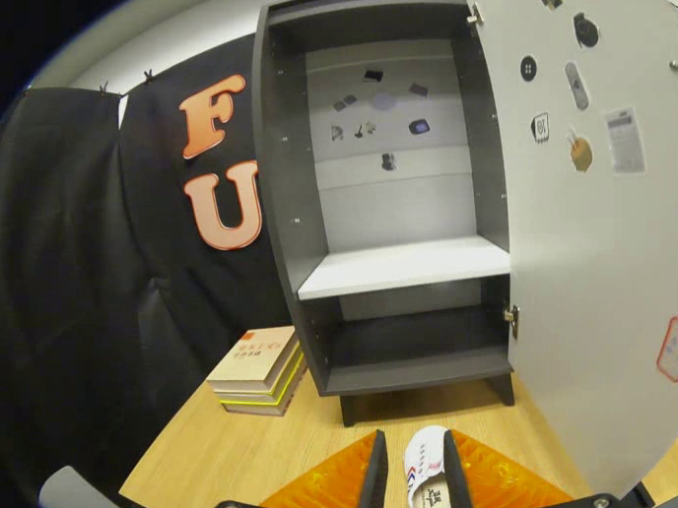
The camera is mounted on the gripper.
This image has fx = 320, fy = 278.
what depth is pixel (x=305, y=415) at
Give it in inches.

21.3

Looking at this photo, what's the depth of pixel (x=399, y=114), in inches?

24.8

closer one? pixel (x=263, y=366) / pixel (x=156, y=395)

pixel (x=263, y=366)

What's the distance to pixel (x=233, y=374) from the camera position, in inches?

22.8

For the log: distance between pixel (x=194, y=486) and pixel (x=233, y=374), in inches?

10.8

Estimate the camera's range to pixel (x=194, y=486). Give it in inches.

14.9

